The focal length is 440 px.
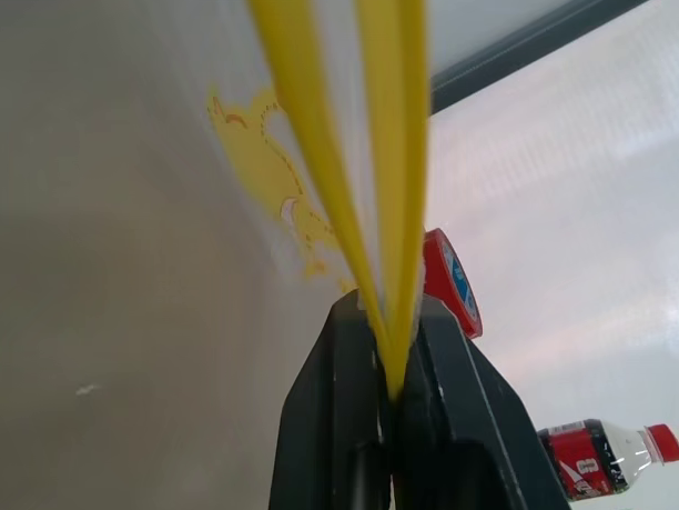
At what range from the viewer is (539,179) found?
28.76 inches

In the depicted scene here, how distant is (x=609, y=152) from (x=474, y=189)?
213 millimetres

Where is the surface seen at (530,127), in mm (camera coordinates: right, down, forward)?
(322, -215, 737)

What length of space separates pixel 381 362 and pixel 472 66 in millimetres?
815

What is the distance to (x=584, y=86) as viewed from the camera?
70.7 cm

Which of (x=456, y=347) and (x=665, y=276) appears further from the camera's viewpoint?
(x=665, y=276)

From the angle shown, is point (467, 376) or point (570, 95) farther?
point (570, 95)

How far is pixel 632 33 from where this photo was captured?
2.239 ft

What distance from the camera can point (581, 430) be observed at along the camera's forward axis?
36.8 cm

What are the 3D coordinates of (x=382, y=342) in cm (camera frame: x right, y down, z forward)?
(0.7, 1.4, 6.9)

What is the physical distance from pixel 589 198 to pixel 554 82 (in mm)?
201

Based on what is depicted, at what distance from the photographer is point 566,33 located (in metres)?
0.71

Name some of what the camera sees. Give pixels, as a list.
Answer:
- yellow strip [320, 157]

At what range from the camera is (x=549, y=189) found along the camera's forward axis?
724 mm

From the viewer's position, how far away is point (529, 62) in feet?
2.41

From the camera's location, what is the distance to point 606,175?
692mm

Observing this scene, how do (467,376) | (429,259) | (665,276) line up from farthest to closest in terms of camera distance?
(665,276)
(429,259)
(467,376)

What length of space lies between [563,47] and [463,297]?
0.56 meters
